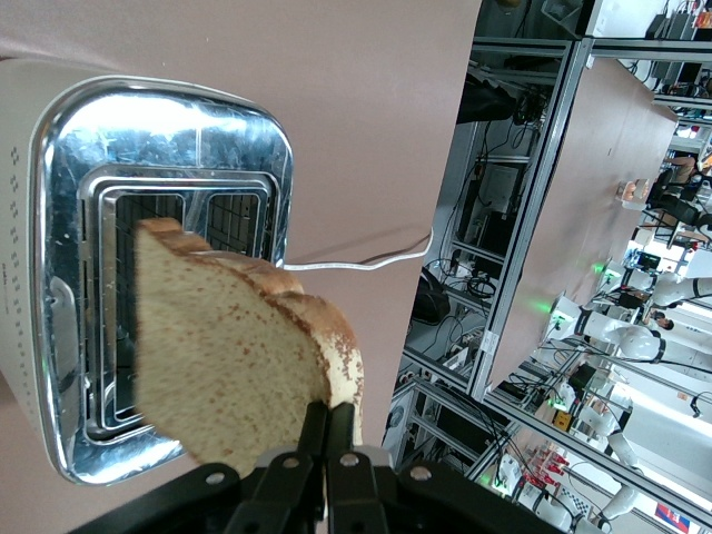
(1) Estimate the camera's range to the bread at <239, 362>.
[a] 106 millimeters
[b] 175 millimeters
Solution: [b]
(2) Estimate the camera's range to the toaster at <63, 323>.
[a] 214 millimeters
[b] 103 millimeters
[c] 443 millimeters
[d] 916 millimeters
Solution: [a]
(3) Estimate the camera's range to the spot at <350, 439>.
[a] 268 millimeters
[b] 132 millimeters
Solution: [b]
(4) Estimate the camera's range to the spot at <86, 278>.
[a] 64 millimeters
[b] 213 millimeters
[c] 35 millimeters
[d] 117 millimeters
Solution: [b]
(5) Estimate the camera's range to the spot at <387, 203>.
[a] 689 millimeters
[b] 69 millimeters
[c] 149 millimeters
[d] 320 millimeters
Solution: [a]
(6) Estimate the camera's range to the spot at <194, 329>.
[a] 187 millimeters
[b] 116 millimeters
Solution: [a]
